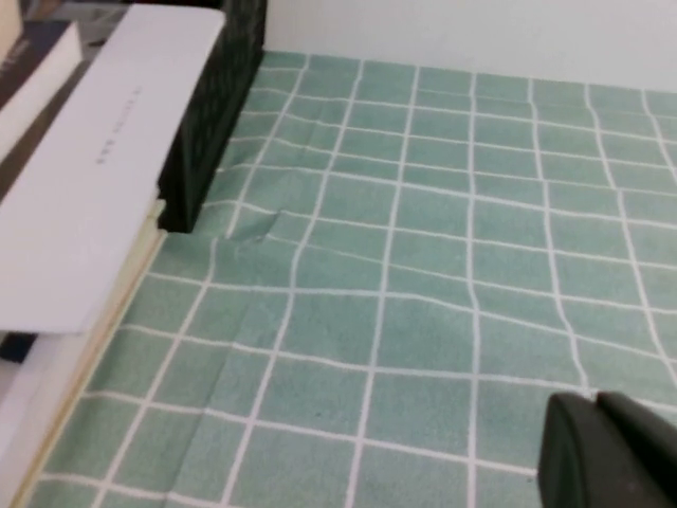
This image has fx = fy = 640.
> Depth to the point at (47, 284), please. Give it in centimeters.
18.0
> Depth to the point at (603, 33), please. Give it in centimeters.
39.6
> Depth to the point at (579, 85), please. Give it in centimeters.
41.4
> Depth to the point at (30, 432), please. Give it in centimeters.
18.4
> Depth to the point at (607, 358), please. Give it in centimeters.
25.4
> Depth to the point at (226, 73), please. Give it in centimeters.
32.2
